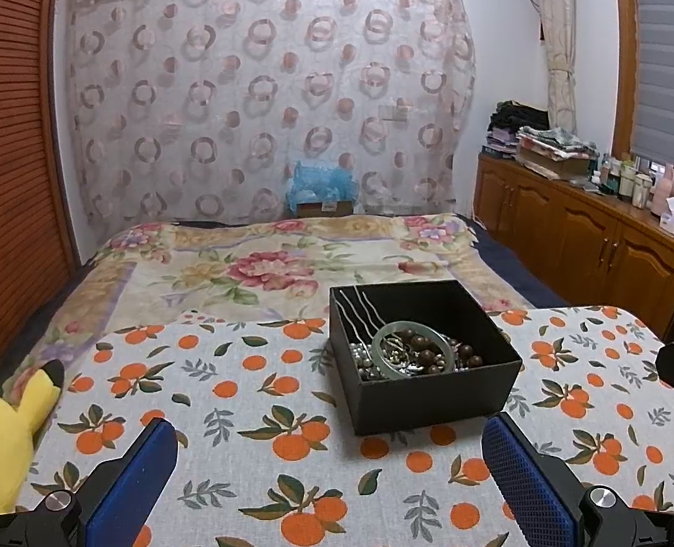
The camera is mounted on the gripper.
If I'm looking through this camera, how far away is pixel (583, 268) (mm)? A rough figure will do. Don't use digits.
Answer: One thousand four hundred twenty-four millimetres.
How far into the scene is pixel (393, 135), counting from the camera (mm)? A rough figure will do. Don't use digits.
Answer: Two thousand eighty-one millimetres.
Check whether the distance from the camera to pixel (353, 321) is below 100 millimetres.
Answer: No.
Tell me the distance between pixel (353, 321) and pixel (570, 388). Use mm. A rough figure will do. Don't use digits.
Answer: Two hundred twenty-one millimetres.
From the camera, how far is pixel (527, 328) (mm)? A rough figure will do. Don't use digits.
Answer: Three hundred ninety-one millimetres.
Which one is closer up, pixel (64, 243) or pixel (288, 9)?
Answer: Pixel (64, 243).
